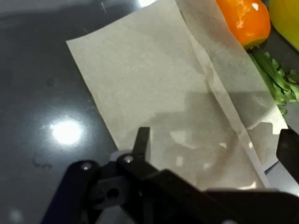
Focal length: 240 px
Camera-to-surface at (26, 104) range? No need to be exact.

Its depth is about 20 cm.

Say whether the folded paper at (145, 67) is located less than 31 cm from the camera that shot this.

Yes

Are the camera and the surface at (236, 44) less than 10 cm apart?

No

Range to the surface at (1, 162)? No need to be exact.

Looks like 20 cm.

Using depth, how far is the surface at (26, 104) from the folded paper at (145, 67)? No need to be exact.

About 10 cm.

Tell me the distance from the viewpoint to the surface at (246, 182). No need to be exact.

About 17 cm.

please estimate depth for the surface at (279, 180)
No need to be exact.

Depth: 19 cm.

